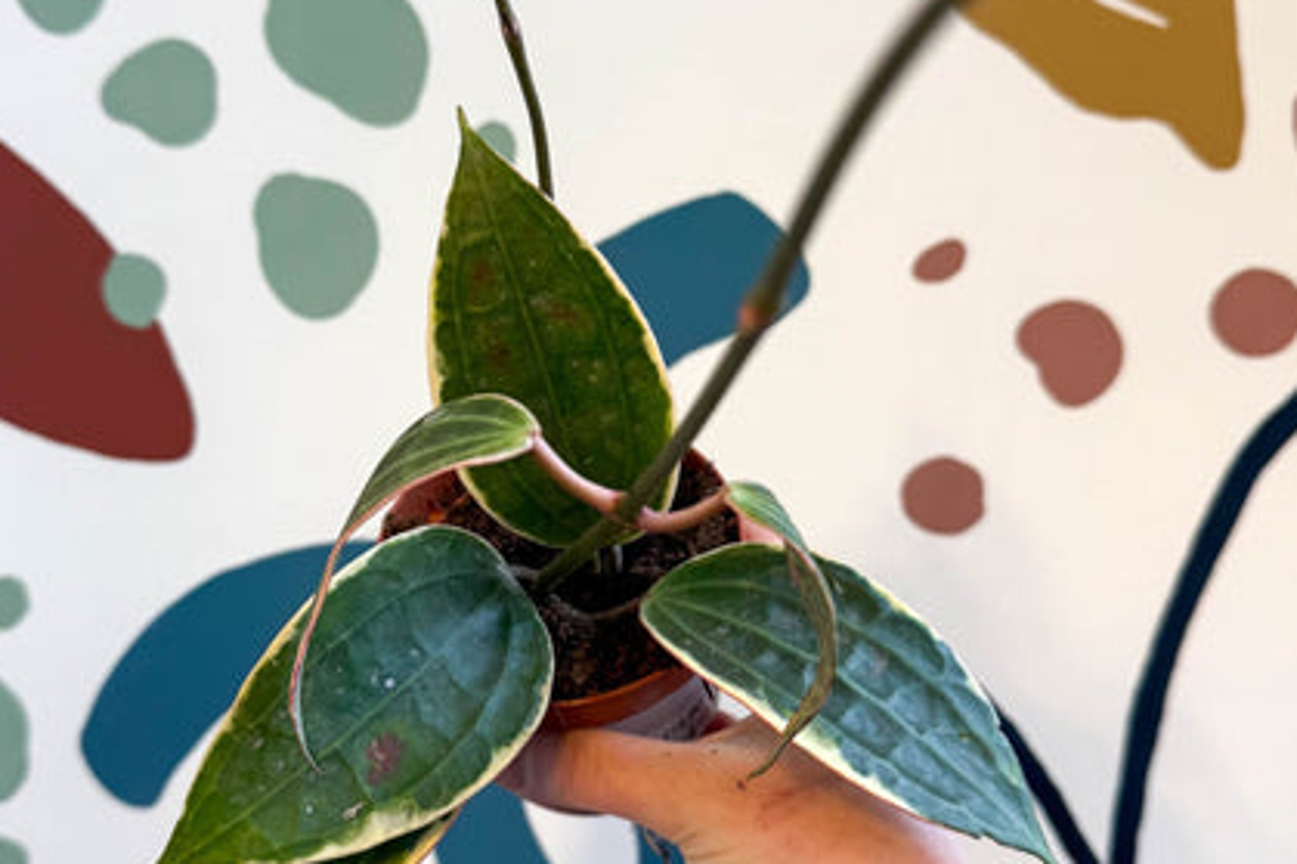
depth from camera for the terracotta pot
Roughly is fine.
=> 497 mm.
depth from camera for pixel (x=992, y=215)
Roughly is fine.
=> 665 mm.
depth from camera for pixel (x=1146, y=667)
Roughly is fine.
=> 649 mm.
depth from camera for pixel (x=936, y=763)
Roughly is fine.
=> 447 mm.
